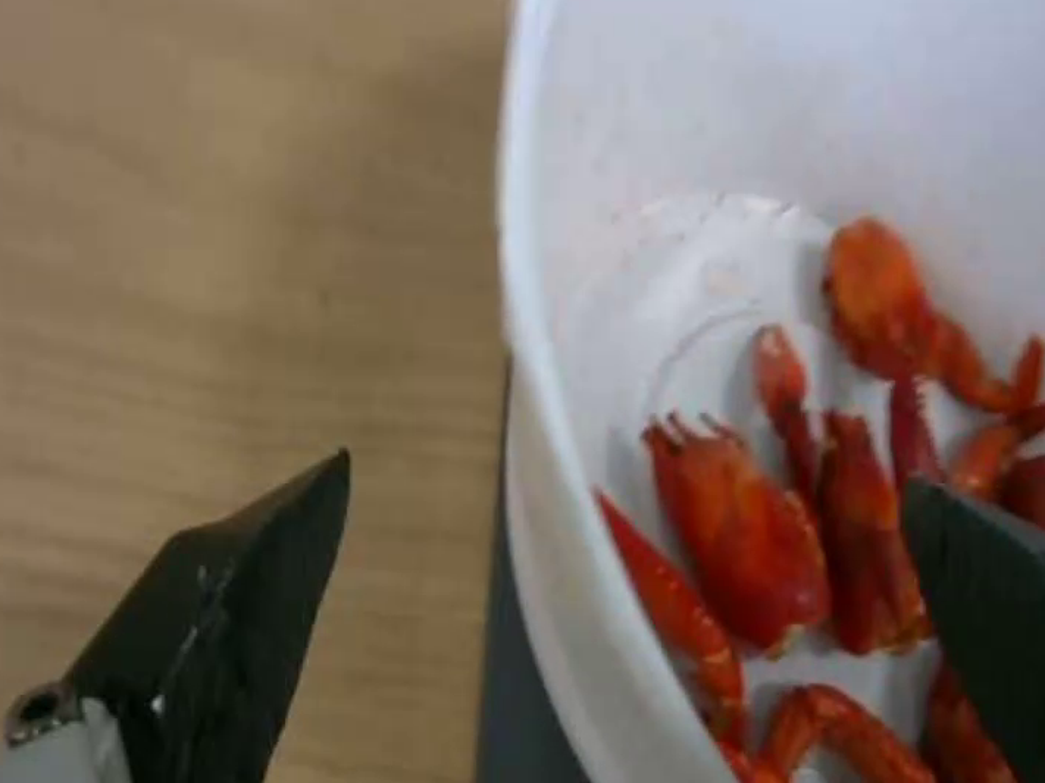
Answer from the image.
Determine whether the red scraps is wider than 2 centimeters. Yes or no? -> Yes.
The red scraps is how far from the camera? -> I'd estimate 18.7 centimeters.
